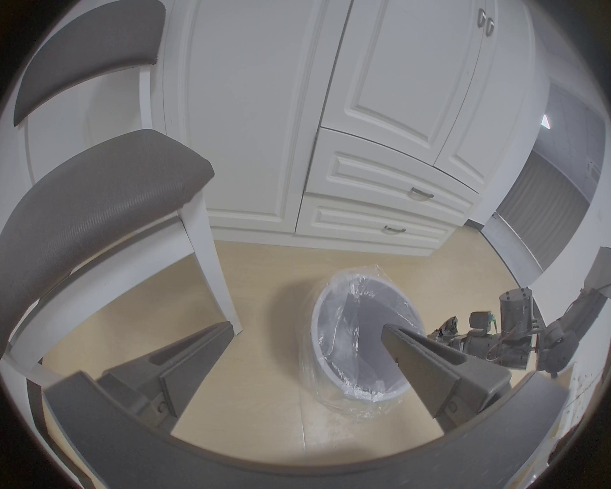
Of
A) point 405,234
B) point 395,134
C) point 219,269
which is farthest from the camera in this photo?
point 405,234

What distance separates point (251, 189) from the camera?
1.521 ft

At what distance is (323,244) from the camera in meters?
0.674

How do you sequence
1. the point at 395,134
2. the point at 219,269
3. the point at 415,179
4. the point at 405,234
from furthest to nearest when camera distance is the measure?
the point at 405,234 → the point at 415,179 → the point at 395,134 → the point at 219,269

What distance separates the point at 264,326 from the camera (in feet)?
1.434

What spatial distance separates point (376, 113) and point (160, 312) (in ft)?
2.663

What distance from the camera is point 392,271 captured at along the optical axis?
696mm

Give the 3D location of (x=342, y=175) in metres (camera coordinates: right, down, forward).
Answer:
(0.106, -0.197, 0.444)

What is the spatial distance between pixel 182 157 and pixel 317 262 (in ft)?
1.875

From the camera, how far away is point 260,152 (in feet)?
1.270

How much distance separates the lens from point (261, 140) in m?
0.364

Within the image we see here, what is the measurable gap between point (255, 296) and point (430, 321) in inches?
27.08

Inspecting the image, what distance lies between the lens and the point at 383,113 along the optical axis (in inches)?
12.85

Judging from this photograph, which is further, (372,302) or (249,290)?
(249,290)

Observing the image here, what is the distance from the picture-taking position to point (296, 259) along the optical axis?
0.633m

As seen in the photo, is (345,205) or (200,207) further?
(345,205)

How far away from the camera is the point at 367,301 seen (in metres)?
0.357

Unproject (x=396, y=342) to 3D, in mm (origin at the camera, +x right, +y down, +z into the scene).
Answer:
(48, 52, 73)

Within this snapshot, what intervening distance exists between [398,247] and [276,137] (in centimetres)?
70.1

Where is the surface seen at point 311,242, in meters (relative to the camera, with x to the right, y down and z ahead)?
(0.026, -0.011, 0.663)

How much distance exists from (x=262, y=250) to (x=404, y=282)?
628mm

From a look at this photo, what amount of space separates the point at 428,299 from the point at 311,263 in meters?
0.560
